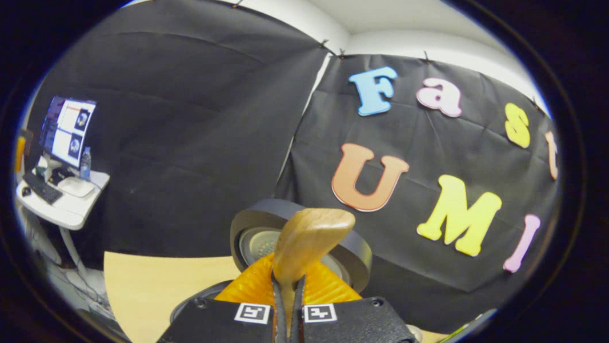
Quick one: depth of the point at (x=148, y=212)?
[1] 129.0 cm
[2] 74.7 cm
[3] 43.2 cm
2
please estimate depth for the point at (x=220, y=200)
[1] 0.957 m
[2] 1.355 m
1
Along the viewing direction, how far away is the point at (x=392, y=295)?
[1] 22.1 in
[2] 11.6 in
1
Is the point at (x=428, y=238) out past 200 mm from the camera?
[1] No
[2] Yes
2
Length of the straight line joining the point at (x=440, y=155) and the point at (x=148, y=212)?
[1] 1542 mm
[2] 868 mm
1
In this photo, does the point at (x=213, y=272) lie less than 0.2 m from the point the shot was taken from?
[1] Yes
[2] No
2
